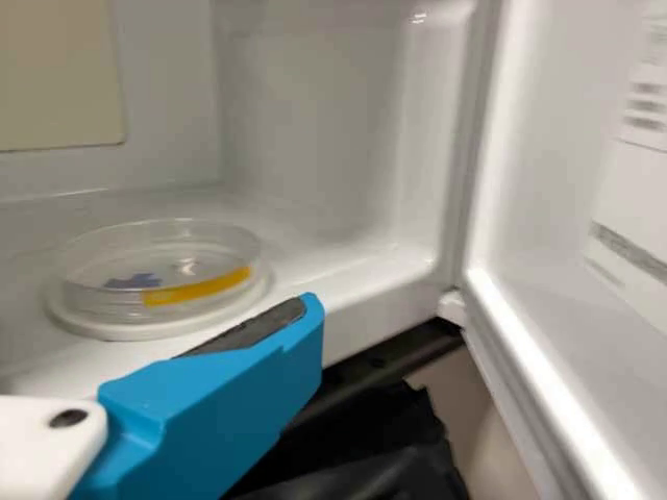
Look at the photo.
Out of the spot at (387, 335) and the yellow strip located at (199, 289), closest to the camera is the yellow strip located at (199, 289).
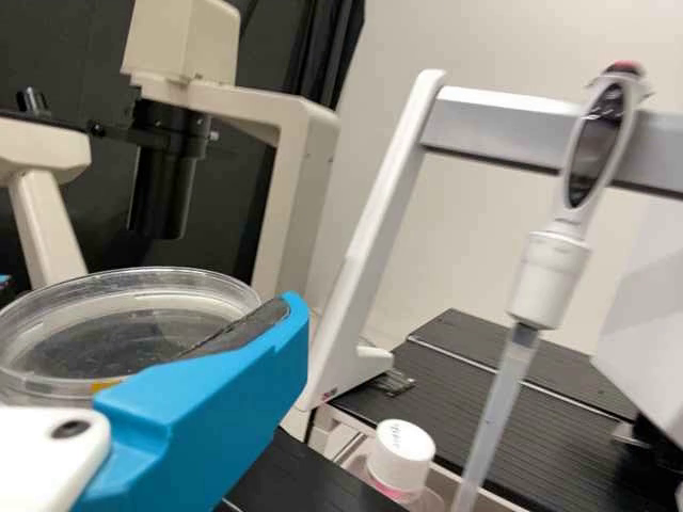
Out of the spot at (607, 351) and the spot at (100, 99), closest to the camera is the spot at (607, 351).
